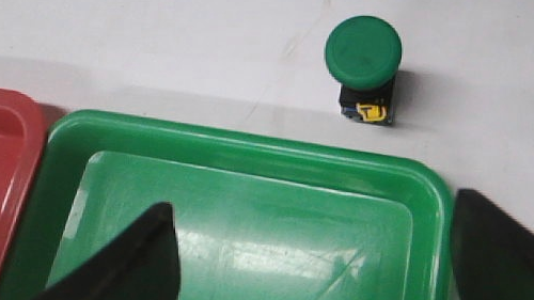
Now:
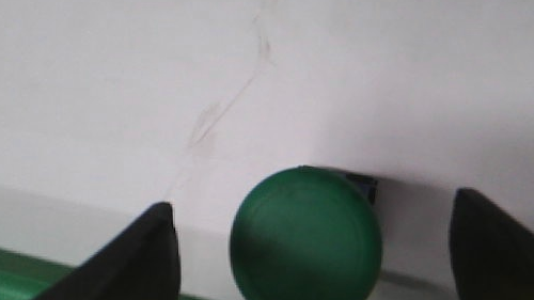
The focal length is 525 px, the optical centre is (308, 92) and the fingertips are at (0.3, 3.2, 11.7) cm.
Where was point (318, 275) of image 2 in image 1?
[370, 58]
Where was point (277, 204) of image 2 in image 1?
[348, 29]
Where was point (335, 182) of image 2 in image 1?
[378, 19]
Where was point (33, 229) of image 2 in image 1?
[183, 110]
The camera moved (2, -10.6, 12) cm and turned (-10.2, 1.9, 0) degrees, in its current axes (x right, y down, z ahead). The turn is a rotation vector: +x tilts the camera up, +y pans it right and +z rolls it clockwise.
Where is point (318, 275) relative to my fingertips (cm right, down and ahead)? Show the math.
In image 1: (370, 58)
Lens distortion: small
Without the rotation = (370, 58) rotated by (10.2, -1.9, 0) degrees = (354, -38)
Shift in y = -38 − 275 = -313 px
Pixels from centre = -38 − 92 = -130 px
Depth = (focal length × move down − pixels from centre × move ahead) / shift = (525 × (-10.6) − (-130) × 12) / (-313) = (-5565 − (-1560)) / (-313) = -4005 / (-313) = 12.8 cm
Right of the camera = (x − centre x) × depth / focal length = (318 − 308) × 12.8 / 525 = 0.2 cm
Down from the camera = (y − centre y) × depth / focal length = (275 − 92) × 12.8 / 525 = 4.5 cm
Offset = (right, down, depth) − fingertips = (0.2, 4.5, 12.8) − (0.3, 3.2, 11.7) = (-0.1, 1.3, 1.1) cm
Would closing now pinch that exact spot? maybe
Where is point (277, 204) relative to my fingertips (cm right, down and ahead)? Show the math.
In image 1: (348, 29)
Lens distortion: small
Without the rotation = (348, 29) rotated by (10.2, -1.9, 0) degrees = (332, -69)
Shift in y = -69 − 204 = -273 px
Pixels from centre = -69 − 92 = -161 px
Depth = (focal length × move down − pixels from centre × move ahead) / shift = (525 × (-10.6) − (-161) × 12) / (-273) = (-5565 − (-1932)) / (-273) = -3633 / (-273) = 13.3 cm
Right of the camera = (x − centre x) × depth / focal length = (277 − 308) × 13.3 / 525 = -0.8 cm
Down from the camera = (y − centre y) × depth / focal length = (204 − 92) × 13.3 / 525 = 2.8 cm
Offset = (right, down, depth) − fingertips = (-0.8, 2.8, 13.3) − (0.3, 3.2, 11.7) = (-1.1, -0.4, 1.6) cm
Would closing now pinch that exact spot? no
